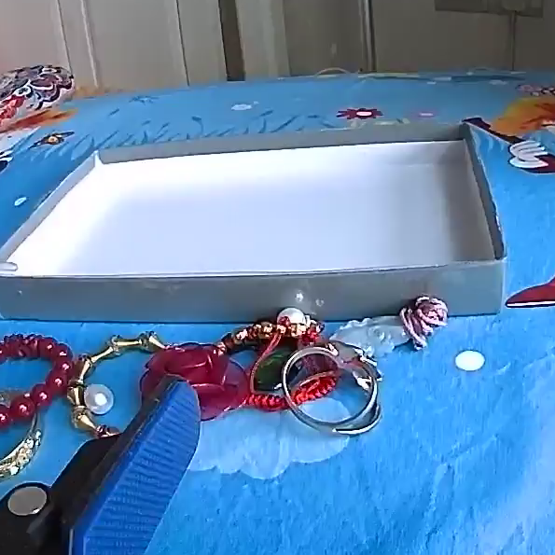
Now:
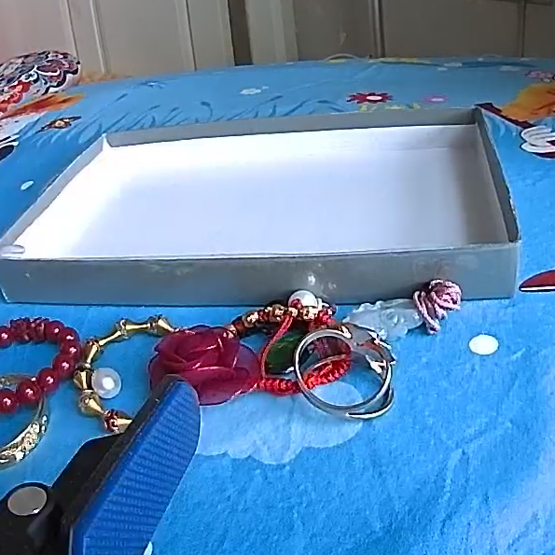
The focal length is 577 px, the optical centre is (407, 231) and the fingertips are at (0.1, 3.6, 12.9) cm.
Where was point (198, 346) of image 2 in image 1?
[188, 363]
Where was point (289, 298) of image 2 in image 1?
[278, 315]
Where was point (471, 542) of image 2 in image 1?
out of view
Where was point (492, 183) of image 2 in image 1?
[479, 199]
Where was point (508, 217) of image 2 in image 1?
[495, 233]
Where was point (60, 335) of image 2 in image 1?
[53, 351]
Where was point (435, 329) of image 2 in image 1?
[421, 346]
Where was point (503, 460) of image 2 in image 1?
[488, 474]
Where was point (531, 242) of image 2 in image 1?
[517, 257]
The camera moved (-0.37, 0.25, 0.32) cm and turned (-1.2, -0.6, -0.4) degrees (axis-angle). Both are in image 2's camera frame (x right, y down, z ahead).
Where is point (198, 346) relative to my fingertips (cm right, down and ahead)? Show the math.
Match in image 1: (188, 363)
Lens distortion: too large to triangulate
Estimated depth ≈ 21.4 cm
Right of the camera ≈ -8.3 cm
Down from the camera ≈ 4.5 cm
Offset = (right, down, depth) - fingertips = (-8.3, 4.5, 21.4) - (0.1, 3.6, 12.9) = (-8.4, 0.9, 8.5) cm
Between the fingers? no
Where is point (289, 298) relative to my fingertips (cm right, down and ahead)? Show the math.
Match in image 1: (278, 315)
Lens distortion: small
Corrected for the turn = (278, 315) rotated by (1.2, 0.6, 0.4) degrees = (284, 302)
Disparity in x = 284 - 289 = -5 px, too small to triangulate
Estimated depth ≈ 26.4 cm
Right of the camera = (x - centre x) × depth / focal length = (289 - 407) × 26.4 / 577 = -5.4 cm
Down from the camera = (y - centre y) × depth / focal length = (298 - 231) × 26.4 / 577 = 3.1 cm
Offset = (right, down, depth) - fingertips = (-5.4, 3.1, 26.4) - (0.1, 3.6, 12.9) = (-5.5, -0.5, 13.5) cm
Between the fingers? no
